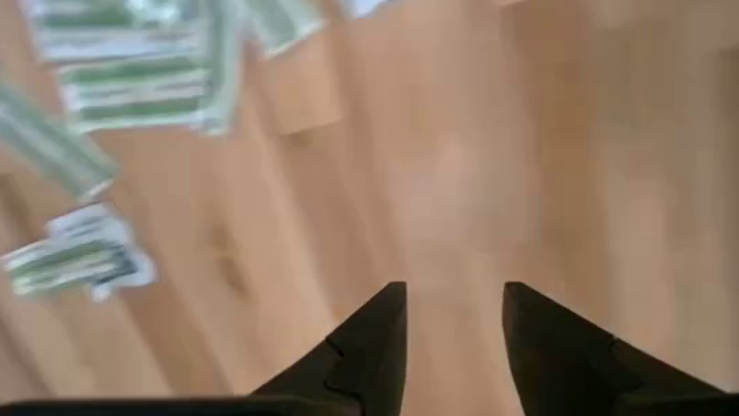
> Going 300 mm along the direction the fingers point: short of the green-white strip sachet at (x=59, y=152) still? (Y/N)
N
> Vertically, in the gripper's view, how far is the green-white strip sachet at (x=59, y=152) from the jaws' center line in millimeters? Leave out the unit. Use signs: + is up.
5
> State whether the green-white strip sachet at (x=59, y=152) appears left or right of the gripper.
left
